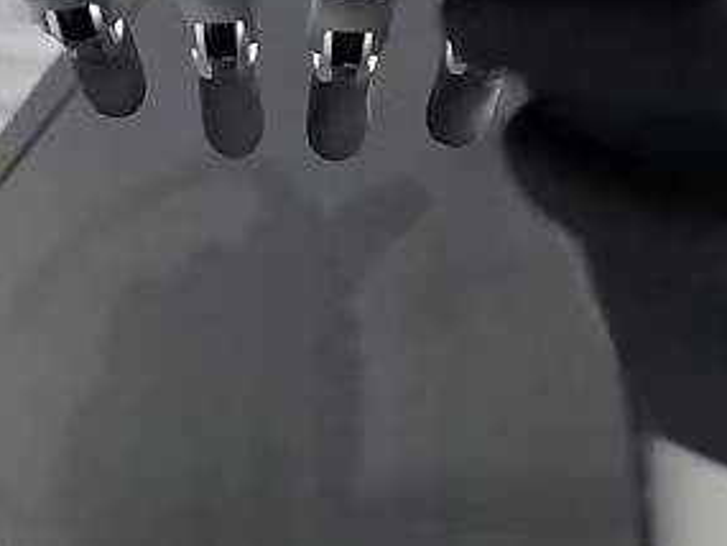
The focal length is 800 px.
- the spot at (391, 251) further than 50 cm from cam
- No
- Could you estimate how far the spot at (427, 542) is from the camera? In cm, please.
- 23.9 cm
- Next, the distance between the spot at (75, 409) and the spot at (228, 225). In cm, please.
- 13.4 cm
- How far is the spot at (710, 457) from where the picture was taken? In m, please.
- 0.076 m
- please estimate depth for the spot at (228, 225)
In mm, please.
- 283 mm
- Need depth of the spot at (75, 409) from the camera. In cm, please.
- 35.3 cm
